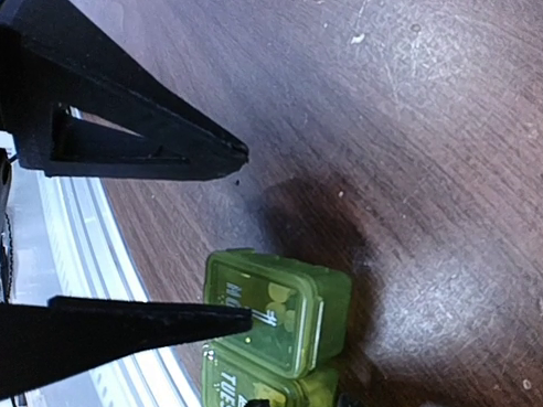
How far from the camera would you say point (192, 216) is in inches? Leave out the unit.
6.2

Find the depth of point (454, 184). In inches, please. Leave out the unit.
3.3

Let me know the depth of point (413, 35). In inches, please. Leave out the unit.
3.6

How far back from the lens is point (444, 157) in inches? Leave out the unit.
3.4

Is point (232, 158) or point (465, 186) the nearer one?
point (465, 186)

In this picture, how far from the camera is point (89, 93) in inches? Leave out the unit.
3.1

